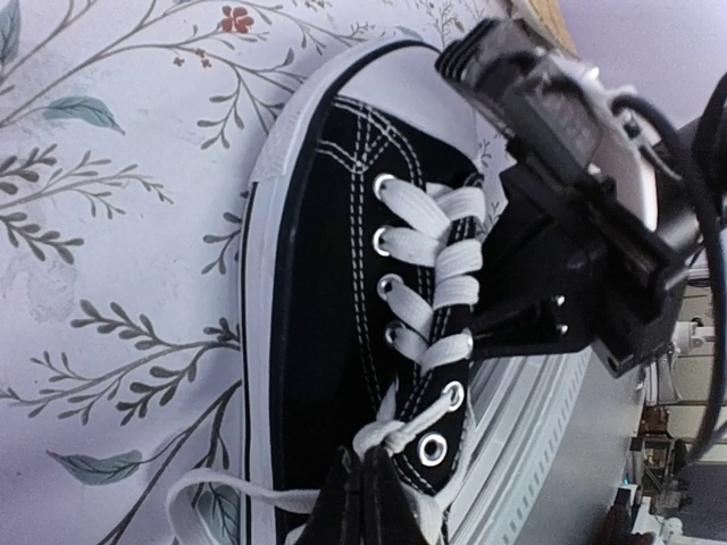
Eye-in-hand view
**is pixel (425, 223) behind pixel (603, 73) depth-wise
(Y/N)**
N

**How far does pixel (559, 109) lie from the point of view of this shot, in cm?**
9

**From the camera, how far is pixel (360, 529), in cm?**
6

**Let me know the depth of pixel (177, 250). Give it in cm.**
11

